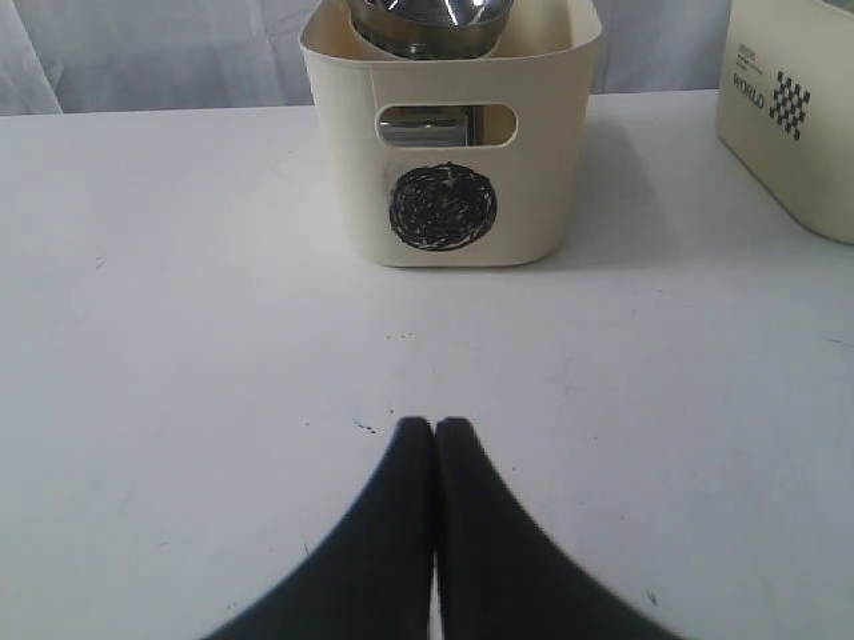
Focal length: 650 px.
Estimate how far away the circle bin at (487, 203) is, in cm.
39.2
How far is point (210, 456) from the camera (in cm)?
31.7
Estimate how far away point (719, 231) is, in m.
0.47
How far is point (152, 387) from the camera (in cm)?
35.9
